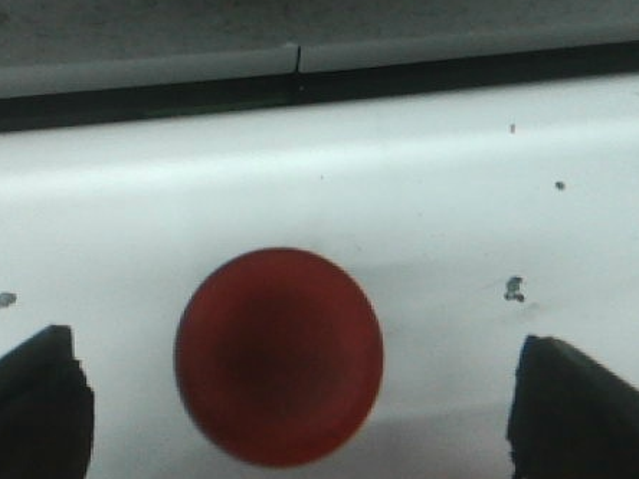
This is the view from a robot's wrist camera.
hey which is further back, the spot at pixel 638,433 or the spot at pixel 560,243 the spot at pixel 560,243
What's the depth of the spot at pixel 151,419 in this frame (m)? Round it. about 0.19 m
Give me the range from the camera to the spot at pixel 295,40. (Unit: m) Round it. about 0.16 m
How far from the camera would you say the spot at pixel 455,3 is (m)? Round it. about 0.15 m
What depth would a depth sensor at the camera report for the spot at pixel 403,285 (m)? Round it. about 0.21 m
